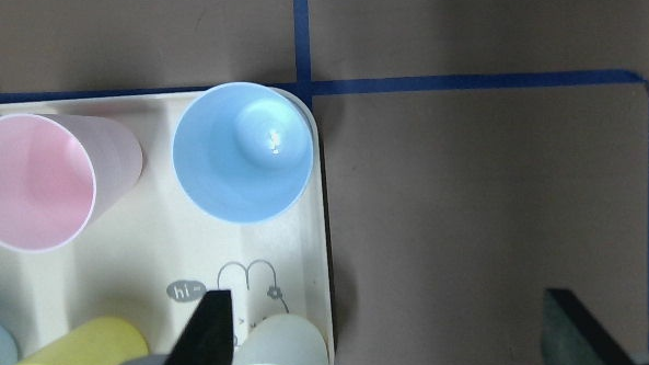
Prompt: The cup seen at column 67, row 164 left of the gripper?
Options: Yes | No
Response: Yes

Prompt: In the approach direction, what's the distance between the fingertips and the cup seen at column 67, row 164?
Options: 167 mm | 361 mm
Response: 167 mm

